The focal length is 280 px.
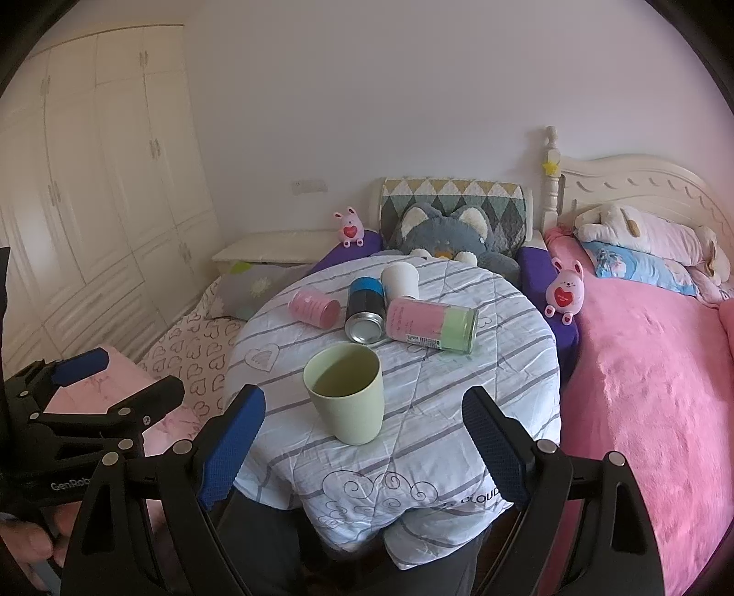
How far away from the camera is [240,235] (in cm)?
199.6

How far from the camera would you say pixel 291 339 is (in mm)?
479

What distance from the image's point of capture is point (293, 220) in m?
1.732

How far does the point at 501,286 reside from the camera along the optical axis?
0.531 metres

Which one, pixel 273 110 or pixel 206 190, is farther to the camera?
pixel 206 190

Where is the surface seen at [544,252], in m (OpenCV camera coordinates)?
(0.722, -0.245, 0.930)

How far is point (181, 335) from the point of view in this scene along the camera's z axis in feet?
4.242

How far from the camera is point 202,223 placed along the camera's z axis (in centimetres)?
184.5

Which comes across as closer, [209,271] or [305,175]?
[305,175]

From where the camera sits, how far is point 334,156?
1.375m

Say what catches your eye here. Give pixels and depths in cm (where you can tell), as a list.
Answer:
- pink can (314,306): 46.7 cm
- pink-and-green can (431,325): 38.6 cm
- white cup (400,279): 48.8 cm
- pink bed (642,367)

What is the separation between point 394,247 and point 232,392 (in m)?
0.972

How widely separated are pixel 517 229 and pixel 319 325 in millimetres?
981

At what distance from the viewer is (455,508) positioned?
26.5 cm

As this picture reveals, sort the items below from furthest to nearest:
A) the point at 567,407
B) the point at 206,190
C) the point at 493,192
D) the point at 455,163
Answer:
1. the point at 206,190
2. the point at 455,163
3. the point at 493,192
4. the point at 567,407

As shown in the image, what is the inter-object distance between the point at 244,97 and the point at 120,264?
1.315 metres

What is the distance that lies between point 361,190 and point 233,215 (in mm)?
1081

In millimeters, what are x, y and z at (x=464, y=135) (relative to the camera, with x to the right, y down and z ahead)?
(475, -830, 1063)
